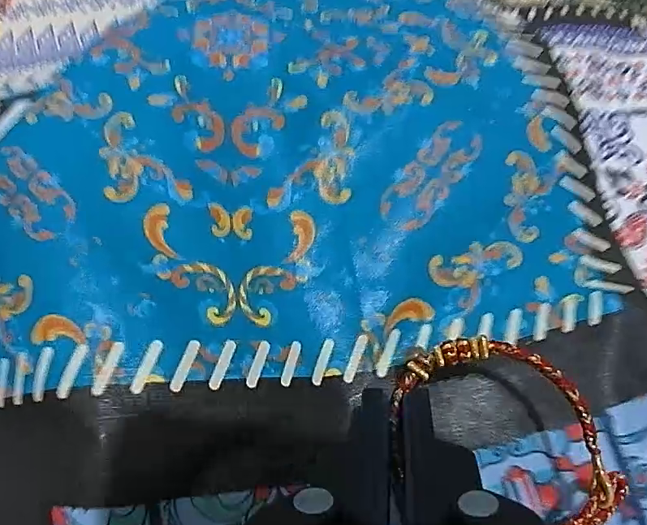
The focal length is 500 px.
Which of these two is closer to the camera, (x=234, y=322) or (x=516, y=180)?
(x=234, y=322)

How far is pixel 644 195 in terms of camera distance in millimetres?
167

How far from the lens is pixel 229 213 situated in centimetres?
14.7

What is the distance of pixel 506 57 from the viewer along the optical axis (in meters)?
0.188

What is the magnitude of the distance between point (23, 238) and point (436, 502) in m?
0.126

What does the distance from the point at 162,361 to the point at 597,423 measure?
127 millimetres

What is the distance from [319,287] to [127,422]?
2.62 inches

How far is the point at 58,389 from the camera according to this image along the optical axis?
0.113 m

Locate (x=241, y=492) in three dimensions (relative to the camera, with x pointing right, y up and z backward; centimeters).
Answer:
(-2.2, -5.6, -11.3)

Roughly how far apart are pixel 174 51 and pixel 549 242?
151 mm

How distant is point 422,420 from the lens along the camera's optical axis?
0.103 m

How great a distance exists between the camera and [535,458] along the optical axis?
126mm

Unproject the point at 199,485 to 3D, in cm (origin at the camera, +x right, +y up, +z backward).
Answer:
(-3.2, -5.4, -11.2)

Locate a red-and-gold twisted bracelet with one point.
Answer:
(568, 406)

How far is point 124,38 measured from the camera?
16.5 centimetres

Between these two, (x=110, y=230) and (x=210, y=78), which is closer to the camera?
(x=110, y=230)

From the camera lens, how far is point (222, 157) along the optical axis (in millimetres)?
154

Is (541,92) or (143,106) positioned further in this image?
(541,92)
